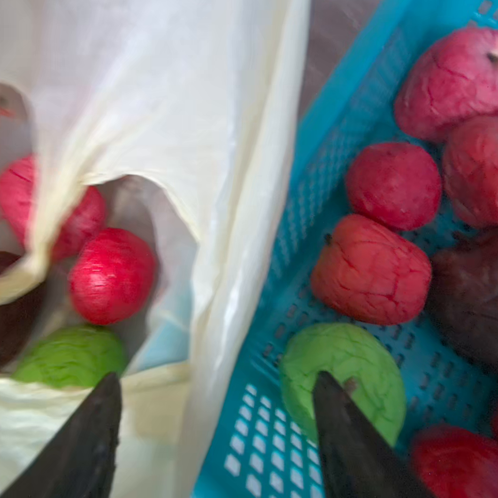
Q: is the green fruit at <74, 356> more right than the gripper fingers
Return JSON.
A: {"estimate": false}
